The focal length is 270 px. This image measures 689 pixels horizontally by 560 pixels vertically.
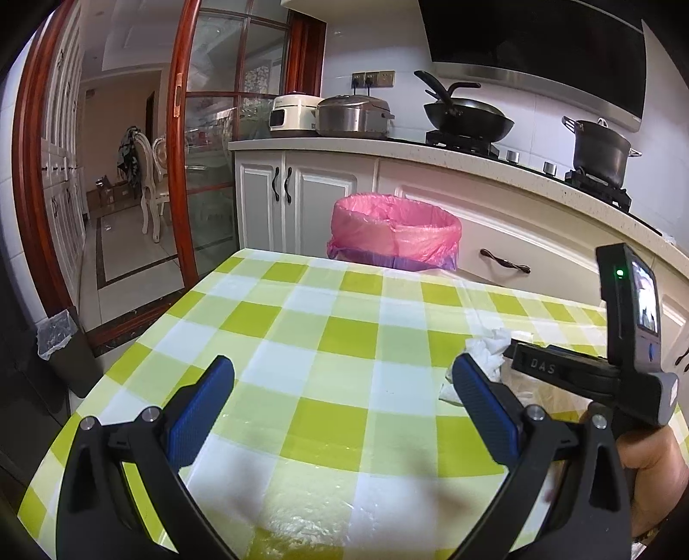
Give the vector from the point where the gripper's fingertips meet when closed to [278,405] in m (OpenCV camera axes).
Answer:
(-0.051, 0.062, 0.061)

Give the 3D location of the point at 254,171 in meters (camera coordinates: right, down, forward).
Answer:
(-0.363, -0.457, 0.971)

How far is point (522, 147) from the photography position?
77.7cm

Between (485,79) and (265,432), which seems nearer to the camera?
(265,432)

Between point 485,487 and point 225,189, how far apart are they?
1.489 meters

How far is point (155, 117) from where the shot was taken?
3.164 metres

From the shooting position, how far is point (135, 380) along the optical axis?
182 millimetres

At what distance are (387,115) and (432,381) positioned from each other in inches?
42.56

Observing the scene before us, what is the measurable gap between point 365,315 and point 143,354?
25.4cm

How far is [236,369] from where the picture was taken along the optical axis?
21.8cm

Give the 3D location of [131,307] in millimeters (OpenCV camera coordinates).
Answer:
(-1226, 139, 1169)

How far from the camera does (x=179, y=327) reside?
25.7 cm

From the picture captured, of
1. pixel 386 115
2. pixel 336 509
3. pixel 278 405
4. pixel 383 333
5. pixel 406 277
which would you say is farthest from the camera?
pixel 386 115

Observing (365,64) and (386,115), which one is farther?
(365,64)

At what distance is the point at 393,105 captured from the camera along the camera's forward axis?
1051mm

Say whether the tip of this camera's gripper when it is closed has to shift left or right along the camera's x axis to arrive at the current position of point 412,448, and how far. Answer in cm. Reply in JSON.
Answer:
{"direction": "right", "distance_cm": 5.1}

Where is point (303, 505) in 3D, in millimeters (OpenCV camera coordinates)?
(-25, 139, 122)

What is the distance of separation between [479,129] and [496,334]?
68.4 centimetres

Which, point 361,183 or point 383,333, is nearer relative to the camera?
point 383,333

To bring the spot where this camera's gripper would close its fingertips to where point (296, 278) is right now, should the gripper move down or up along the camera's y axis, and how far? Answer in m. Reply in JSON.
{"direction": "up", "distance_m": 0.041}

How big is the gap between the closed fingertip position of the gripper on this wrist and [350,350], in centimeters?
12.6

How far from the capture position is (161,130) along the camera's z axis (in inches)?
123.05

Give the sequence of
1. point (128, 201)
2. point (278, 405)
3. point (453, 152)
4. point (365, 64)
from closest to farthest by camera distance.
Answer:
1. point (278, 405)
2. point (453, 152)
3. point (365, 64)
4. point (128, 201)

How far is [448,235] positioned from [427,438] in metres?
0.332

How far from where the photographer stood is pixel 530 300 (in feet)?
1.170

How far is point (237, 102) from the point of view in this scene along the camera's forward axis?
1070 mm

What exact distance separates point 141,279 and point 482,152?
1974 mm
